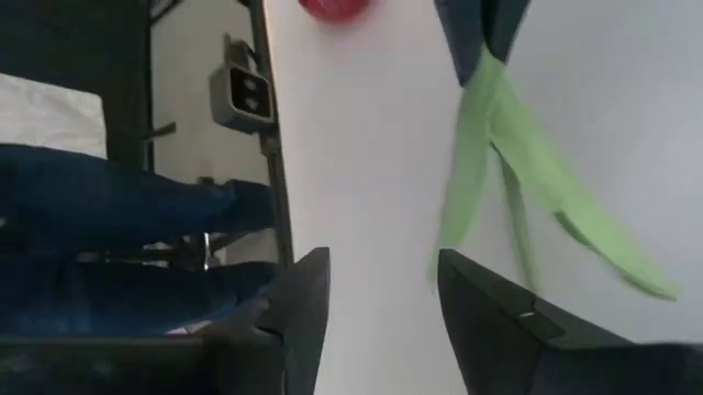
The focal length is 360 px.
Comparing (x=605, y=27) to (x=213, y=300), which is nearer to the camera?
(x=605, y=27)

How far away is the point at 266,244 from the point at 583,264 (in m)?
1.299

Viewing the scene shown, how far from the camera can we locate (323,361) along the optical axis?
27.1cm

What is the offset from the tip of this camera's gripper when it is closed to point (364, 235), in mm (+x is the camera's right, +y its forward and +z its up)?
(-3, 153, -7)

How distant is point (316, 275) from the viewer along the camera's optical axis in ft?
0.272

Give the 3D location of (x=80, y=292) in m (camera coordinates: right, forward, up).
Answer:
(-0.490, 0.633, -0.166)

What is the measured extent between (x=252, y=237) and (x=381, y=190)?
1271mm

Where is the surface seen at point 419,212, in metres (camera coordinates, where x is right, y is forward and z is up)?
(0.045, 0.242, -0.008)

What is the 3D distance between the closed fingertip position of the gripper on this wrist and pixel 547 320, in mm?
52

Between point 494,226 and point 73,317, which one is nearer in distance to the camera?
point 494,226

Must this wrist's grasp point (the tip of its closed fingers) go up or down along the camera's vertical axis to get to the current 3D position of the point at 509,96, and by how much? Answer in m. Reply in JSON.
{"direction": "up", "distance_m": 0.057}

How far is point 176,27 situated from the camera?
1.926 metres

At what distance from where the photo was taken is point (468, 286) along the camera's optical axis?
0.083 meters

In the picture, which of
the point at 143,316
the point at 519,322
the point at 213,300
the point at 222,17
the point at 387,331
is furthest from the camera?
the point at 222,17

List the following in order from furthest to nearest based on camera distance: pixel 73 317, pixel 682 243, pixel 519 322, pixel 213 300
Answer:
pixel 213 300, pixel 73 317, pixel 682 243, pixel 519 322

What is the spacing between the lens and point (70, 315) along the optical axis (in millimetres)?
610

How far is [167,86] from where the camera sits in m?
1.932

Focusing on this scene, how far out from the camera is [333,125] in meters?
0.286

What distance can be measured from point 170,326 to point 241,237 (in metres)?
0.708

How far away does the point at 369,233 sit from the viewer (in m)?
0.261

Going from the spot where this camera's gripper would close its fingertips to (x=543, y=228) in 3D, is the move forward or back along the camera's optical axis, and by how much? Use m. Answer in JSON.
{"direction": "forward", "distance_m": 0.093}

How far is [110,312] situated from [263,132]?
580mm

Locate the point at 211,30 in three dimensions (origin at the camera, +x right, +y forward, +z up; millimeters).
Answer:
(-704, 1751, 845)

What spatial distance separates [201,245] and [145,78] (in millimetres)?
1203

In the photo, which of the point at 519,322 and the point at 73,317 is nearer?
the point at 519,322

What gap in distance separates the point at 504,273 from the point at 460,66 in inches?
5.22

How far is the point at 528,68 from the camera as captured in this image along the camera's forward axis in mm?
213
